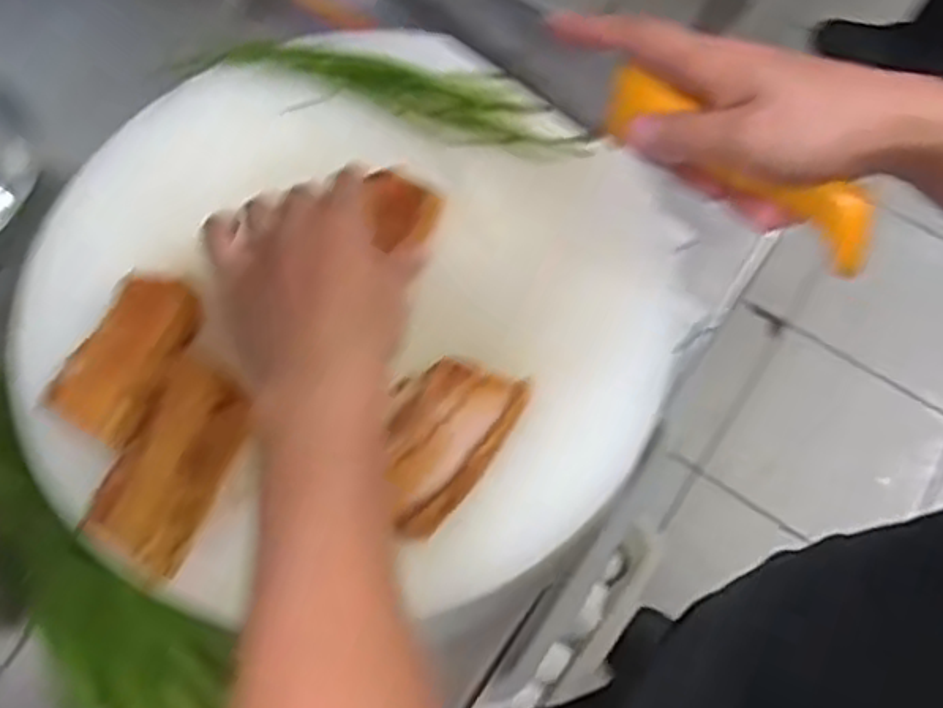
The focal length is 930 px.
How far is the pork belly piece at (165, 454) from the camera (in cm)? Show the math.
Endpoints: (229, 377), (119, 560)
True span ≈ 10.3 cm
Span in pixels = √((229 − 119)² + (560 − 377)²) = 214 px
Distance = focal length × true span / span in pixels = 930 × 10.3 / 214 = 44.8 cm
